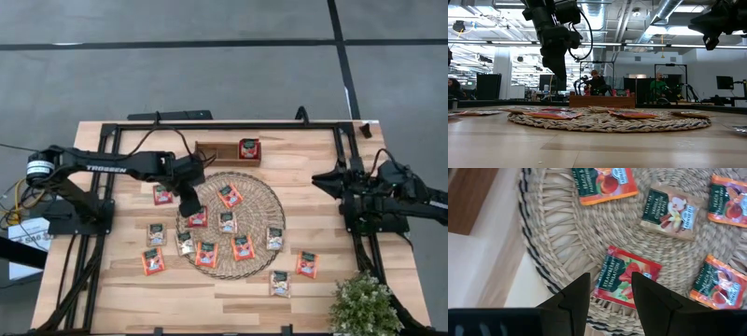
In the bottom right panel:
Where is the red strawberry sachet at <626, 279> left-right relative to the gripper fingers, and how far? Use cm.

For the red strawberry sachet at <626, 279>: 2.5 cm right.

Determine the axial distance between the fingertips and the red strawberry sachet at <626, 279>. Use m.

Estimated 0.074 m.

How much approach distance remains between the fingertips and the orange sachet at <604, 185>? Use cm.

Roughly 10.8 cm.

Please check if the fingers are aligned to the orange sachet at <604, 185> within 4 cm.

nope

